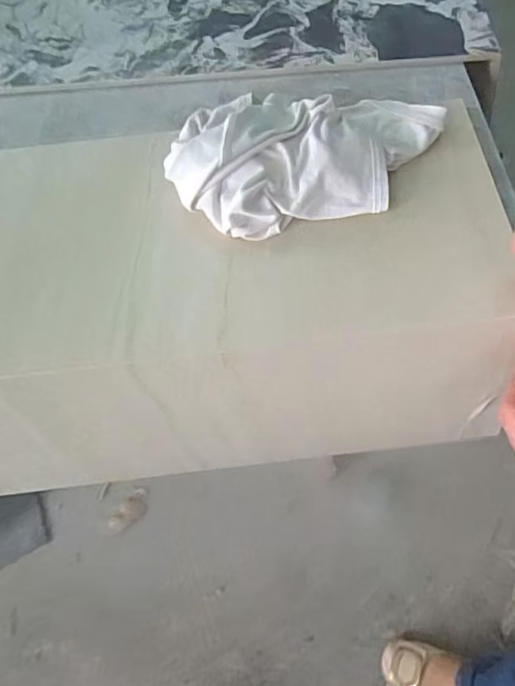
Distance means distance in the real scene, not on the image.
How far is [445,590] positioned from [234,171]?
0.950 meters

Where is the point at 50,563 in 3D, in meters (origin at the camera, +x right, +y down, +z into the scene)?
(-0.386, 0.415, 1.273)

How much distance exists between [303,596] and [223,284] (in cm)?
87.7

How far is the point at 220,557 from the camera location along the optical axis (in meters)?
1.214

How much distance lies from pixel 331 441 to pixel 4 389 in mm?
297

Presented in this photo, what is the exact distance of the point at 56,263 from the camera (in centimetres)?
50.5

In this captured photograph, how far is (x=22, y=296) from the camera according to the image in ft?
1.619

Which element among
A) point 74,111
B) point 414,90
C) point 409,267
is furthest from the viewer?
point 74,111

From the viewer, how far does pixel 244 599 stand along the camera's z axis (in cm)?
116.7

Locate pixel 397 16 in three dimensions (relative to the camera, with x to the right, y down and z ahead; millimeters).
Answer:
(174, -409, 620)

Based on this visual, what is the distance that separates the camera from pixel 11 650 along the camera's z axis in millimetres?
1207

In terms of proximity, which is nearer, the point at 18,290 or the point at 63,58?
the point at 18,290

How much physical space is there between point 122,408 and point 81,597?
863mm

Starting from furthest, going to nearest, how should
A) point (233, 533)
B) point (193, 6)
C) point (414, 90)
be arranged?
1. point (233, 533)
2. point (193, 6)
3. point (414, 90)

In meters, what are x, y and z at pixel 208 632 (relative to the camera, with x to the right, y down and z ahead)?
(-0.072, 0.516, 1.153)

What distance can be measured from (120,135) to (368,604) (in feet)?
3.104

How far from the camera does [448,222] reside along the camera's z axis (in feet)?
1.453

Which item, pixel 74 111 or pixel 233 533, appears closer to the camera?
pixel 74 111

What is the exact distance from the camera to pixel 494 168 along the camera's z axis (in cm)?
46.8

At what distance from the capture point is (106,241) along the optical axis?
0.508 metres

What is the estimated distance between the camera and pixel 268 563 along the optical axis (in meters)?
1.187

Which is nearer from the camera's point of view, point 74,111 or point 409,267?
point 409,267

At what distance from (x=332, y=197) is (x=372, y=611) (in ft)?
2.980
